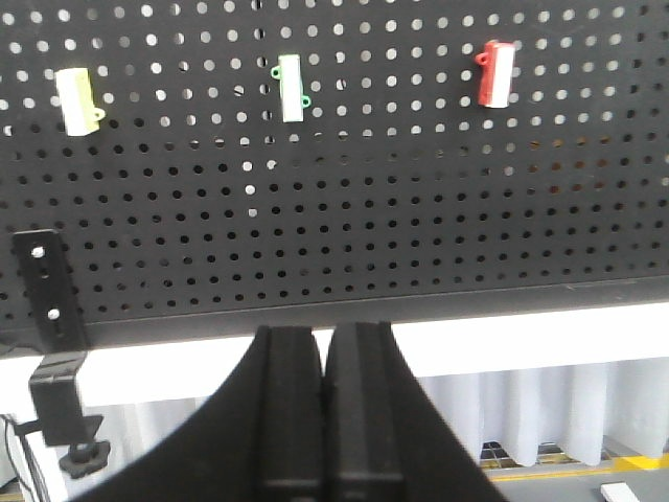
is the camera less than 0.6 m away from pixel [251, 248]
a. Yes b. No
a. Yes
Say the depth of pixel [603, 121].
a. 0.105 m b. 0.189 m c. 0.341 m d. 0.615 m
c. 0.341 m
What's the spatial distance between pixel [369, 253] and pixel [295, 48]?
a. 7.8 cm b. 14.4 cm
b. 14.4 cm
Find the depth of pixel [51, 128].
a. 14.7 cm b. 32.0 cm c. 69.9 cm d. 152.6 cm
b. 32.0 cm
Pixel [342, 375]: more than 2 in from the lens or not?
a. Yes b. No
a. Yes
